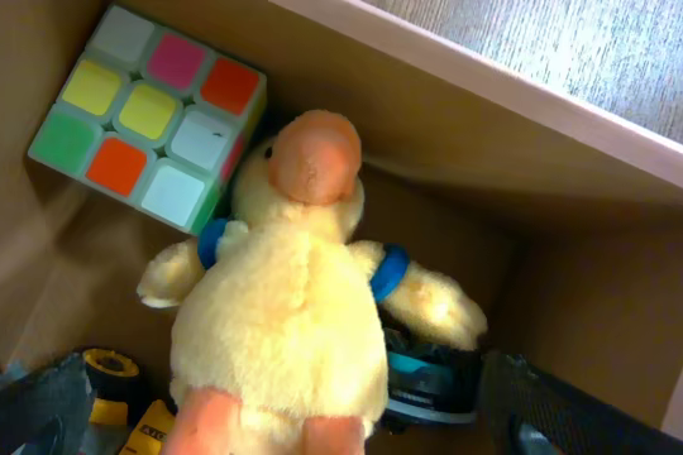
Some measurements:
In the camera view, which way is the plush from the colour cube at (154, 114): left or right?
[1] left [2] right
2

The plush remains still. In the picture, must the colour cube at (154, 114) travel down or up to get to it?
[1] down [2] up
1

After the gripper moves 13cm in its pointing direction, are the fingertips short of the point level with the colour cube at (154, 114)?
[1] No [2] Yes
1

